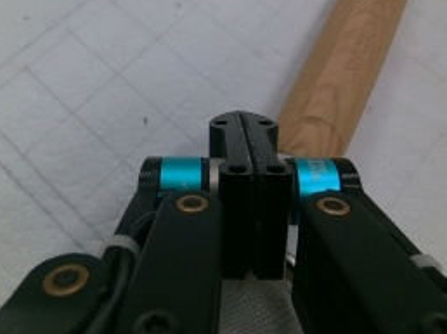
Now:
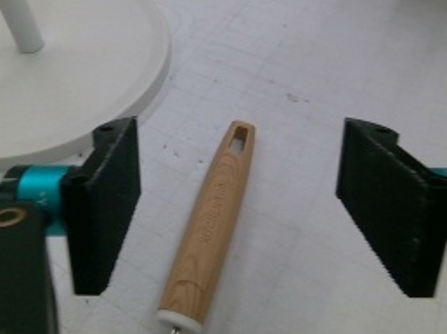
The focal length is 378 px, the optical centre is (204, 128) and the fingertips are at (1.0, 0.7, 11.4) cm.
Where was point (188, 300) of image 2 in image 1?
[321, 147]
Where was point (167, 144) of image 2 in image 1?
out of view
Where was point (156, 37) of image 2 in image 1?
out of view
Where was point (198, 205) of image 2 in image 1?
[332, 21]
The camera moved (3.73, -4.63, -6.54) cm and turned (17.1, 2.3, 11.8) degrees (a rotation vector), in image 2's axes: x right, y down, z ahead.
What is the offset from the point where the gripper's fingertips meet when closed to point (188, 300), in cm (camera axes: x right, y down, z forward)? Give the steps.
Match in image 1: (321, 147)
Lens distortion: small
With the camera's turn undone = (321, 147) rotated by (-17.1, -2.3, -11.8) degrees = (324, 239)
Parallax in x = 324 − 188 = 136 px
Pixels from centre = 324 − 204 = 120 px
Depth = (focal length × move right − pixels from centre × move ahead) ÷ parallax = (378 × 3.73 − 120 × (-6.54)) ÷ 136 = (1409.94 − (-784.8)) ÷ 136 = 2194.74 ÷ 136 = 16.1 cm
Right of the camera = (x − centre x) × depth ÷ focal length = (188 − 204) × 16.1 ÷ 378 = -0.7 cm
Down from the camera = (y − centre y) × depth ÷ focal length = (300 − 128) × 16.1 ÷ 378 = 7.3 cm
From the fingertips = (right, down, depth) − fingertips = (-0.7, 7.3, 16.1) − (1.0, 0.7, 11.4) = (-1.7, 6.6, 4.7) cm
Between the fingers? no
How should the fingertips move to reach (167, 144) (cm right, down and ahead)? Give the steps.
Match in image 1: out of view, so can't triangulate
Depth ≈ 24.0 cm
Right of the camera = (x − centre x) × depth ÷ focal length = (167 − 204) × 24.0 ÷ 378 = -2.3 cm
Down from the camera = (y − centre y) × depth ÷ focal length = (144 − 128) × 24.0 ÷ 378 = 1.0 cm
From the fingertips = (right, down, depth) − fingertips = (-2.3, 1.0, 24.0) − (1.0, 0.7, 11.4) = (-3.3, 0.3, 12.6) cm
Between the fingers? no
